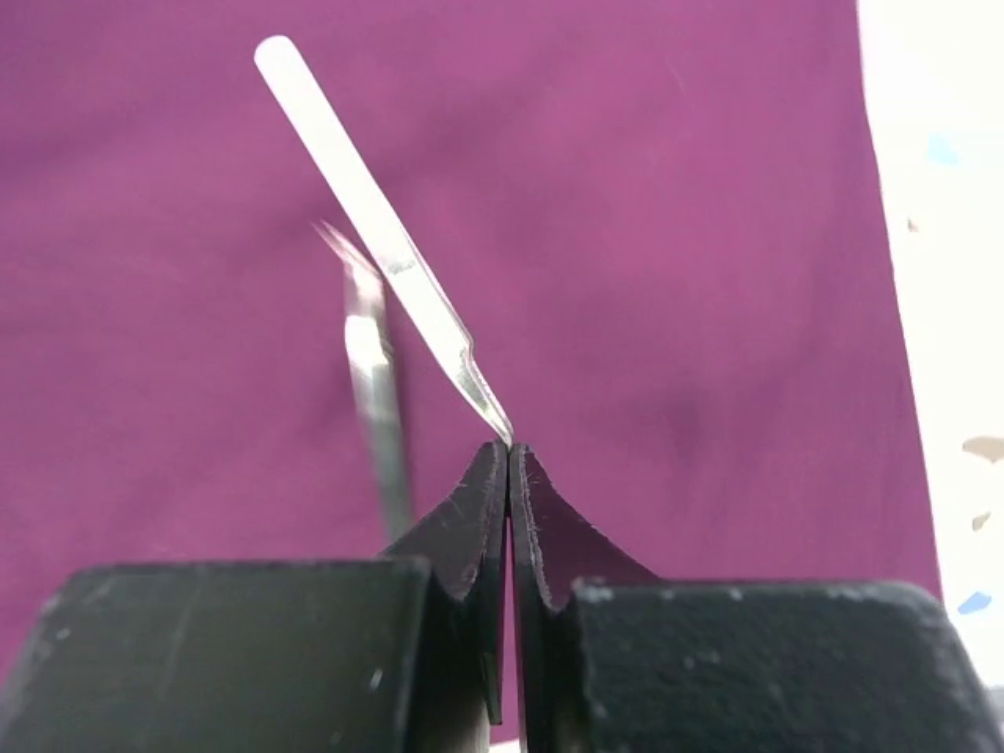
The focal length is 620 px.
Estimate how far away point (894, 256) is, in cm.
19.0
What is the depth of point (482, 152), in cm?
18.7
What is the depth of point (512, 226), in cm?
19.2
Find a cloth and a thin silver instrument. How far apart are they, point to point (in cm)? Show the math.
Cloth: pixel (632, 187), depth ≈ 18.8 cm
Thin silver instrument: pixel (280, 63), depth ≈ 18.4 cm
Gap across the image ≈ 11.3 cm
Depth gap = 18.8 − 18.4 = 0.4 cm
Distance = √(gap across the image² + depth gap²) = √(11.3² + 0.4²) = 11.3 cm
